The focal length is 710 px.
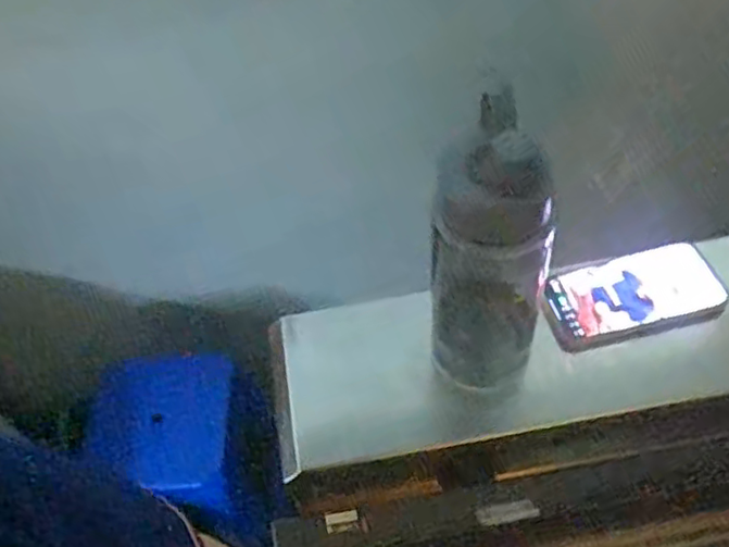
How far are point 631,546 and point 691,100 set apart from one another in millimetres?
375

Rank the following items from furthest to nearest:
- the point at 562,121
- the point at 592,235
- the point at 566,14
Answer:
the point at 592,235
the point at 562,121
the point at 566,14

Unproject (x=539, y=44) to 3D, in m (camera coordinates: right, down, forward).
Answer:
(0.110, -0.145, 0.450)

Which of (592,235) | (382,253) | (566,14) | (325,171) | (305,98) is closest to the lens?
(305,98)

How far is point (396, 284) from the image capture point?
26.29 inches

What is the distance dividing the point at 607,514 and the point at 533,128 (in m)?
0.335

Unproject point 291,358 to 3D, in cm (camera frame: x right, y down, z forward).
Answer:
(-7.0, 8.2, 68.6)

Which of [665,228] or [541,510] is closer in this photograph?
[541,510]

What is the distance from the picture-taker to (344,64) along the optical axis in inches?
13.87

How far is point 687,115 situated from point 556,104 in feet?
0.505

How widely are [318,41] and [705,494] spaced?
1.730ft

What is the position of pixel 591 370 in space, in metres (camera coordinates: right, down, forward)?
(0.216, 0.092, 0.677)

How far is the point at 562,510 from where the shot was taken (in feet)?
2.019

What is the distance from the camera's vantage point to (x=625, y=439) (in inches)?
24.42

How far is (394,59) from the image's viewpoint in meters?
0.368

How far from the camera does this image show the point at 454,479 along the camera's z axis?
0.626 m

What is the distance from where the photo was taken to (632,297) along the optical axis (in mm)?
680

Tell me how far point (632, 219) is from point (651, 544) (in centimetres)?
29.4

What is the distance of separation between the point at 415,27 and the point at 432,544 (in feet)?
1.453

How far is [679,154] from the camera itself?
25.03 inches

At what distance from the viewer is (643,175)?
25.37 inches

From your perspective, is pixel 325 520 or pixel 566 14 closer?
pixel 566 14

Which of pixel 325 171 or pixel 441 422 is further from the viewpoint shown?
pixel 441 422
